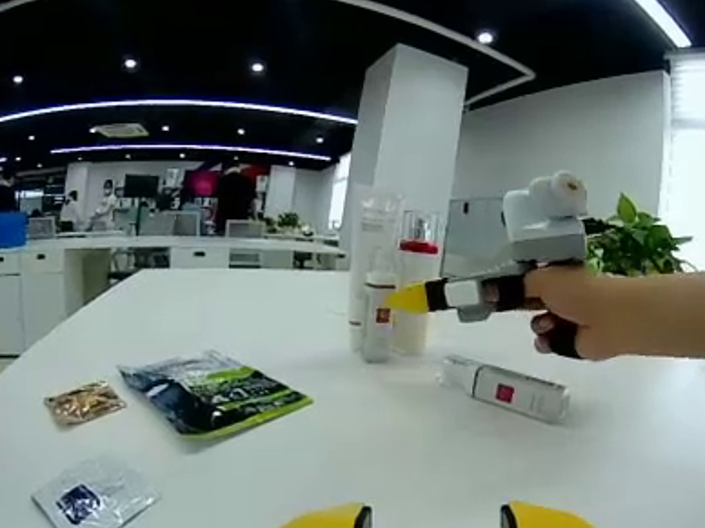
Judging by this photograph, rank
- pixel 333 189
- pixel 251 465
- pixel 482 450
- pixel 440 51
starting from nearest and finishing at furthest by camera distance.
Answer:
pixel 251 465, pixel 482 450, pixel 440 51, pixel 333 189

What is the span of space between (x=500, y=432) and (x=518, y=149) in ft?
11.402

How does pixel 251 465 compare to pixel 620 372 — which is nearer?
pixel 251 465

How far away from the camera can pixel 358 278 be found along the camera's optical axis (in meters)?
0.408

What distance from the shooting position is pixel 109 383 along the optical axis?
0.872ft

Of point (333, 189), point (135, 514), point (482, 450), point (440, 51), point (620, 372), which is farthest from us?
point (333, 189)

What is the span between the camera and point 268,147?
579.3 centimetres

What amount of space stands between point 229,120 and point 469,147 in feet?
11.912

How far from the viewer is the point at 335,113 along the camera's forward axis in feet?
15.610

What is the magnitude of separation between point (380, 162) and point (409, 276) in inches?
101.45

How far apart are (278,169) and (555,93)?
4038 millimetres

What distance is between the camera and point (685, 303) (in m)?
0.185

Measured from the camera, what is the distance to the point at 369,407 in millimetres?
278

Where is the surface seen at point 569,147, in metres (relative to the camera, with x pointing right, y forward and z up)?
(1.680, 2.659, 1.018)

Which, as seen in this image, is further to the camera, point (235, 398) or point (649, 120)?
point (649, 120)

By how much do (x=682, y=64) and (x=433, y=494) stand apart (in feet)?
10.255

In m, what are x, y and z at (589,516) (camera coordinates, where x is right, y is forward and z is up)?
(0.122, 0.142, -0.132)

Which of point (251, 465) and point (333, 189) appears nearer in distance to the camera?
point (251, 465)

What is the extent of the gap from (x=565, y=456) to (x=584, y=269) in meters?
0.144

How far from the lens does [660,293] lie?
0.666 feet

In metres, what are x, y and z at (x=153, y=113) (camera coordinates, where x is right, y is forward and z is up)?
(-3.020, 4.857, 2.313)

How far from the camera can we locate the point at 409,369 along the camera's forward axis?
37.4cm

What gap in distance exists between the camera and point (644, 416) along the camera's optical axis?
0.263 m
